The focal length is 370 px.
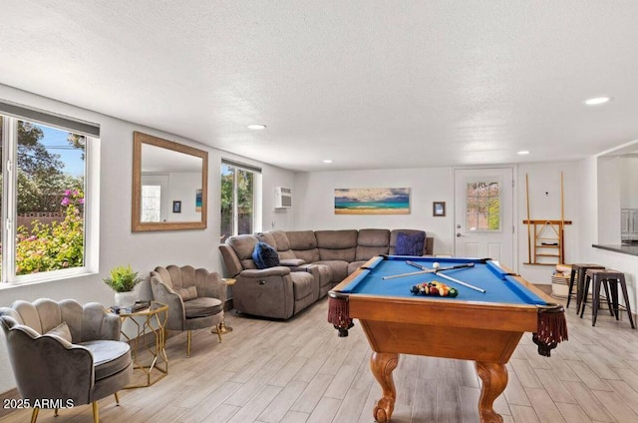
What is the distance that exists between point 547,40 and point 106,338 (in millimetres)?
3209

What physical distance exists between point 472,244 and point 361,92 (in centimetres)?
496

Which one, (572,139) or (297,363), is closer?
(297,363)

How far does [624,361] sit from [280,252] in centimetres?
437

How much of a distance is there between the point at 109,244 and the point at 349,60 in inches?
105

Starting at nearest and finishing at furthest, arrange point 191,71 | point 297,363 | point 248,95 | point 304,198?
point 191,71
point 248,95
point 297,363
point 304,198

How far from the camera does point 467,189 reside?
6777 millimetres

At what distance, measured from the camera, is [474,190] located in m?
6.75

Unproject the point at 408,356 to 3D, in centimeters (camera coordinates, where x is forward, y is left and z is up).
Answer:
(339, -81, -132)

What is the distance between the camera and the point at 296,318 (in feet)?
15.3

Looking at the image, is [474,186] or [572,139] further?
[474,186]

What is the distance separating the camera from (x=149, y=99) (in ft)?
9.28

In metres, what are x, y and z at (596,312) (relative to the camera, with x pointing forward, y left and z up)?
(4.24, -3.17, -1.15)

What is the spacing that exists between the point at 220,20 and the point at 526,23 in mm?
1386

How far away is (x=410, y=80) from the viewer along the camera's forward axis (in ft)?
7.91

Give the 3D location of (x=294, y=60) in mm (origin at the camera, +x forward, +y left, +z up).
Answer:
(2105, 138, 856)

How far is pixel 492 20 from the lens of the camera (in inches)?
65.5

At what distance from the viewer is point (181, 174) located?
432cm

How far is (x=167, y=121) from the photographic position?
3504 millimetres

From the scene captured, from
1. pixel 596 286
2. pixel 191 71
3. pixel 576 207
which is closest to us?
pixel 191 71

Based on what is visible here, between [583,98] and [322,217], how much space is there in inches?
209

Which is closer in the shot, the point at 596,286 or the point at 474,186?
the point at 596,286

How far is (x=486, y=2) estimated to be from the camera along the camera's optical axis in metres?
1.53
